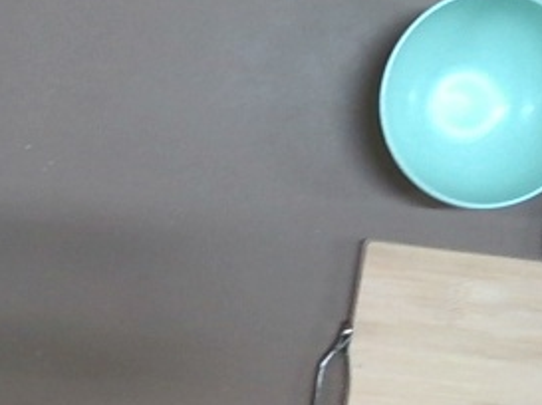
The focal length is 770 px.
**Estimate how far point (421, 354) lies from point (425, 34) in the physical scene.**
21.5cm

**depth from camera for point (421, 354)**
54.0cm

**Depth estimate for point (50, 199), please.**
52.7cm

**Give the depth of point (193, 137) relative to the camera.**
53.1cm

**How far into the scene is point (398, 139), counting from the camera?**
50.2cm

**Depth reading at point (469, 12)?**
50.3cm

